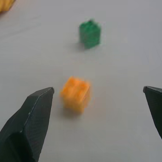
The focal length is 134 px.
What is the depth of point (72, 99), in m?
0.168
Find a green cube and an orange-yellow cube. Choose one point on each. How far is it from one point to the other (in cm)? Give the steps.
Green cube: pixel (90, 34), depth ~ 24.8 cm
Orange-yellow cube: pixel (75, 93), depth ~ 17.2 cm
Gap in the image plane ~ 10.6 cm
Depth gap = 24.8 - 17.2 = 7.6 cm
Total distance = sqrt(gap in the image plane**2 + depth gap**2) = sqrt(10.6**2 + 7.6**2) = 13.0 cm
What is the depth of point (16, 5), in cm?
41.3
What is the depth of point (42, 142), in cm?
7.4
